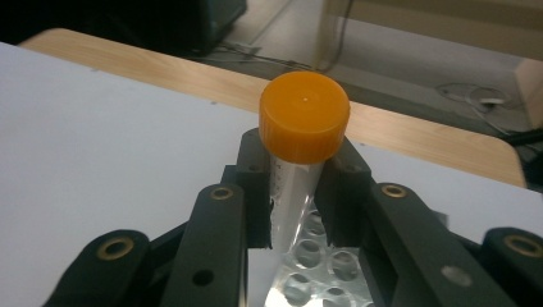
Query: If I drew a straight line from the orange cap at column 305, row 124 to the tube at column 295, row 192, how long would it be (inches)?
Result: About 1.2 inches.
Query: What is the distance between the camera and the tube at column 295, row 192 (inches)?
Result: About 3.6 inches.
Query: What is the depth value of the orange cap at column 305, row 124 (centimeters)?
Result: About 6.8 centimeters.
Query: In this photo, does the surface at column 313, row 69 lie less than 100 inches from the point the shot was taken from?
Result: Yes.
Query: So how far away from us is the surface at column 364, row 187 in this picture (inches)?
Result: About 3.1 inches.
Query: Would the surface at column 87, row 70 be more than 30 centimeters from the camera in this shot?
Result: Yes.
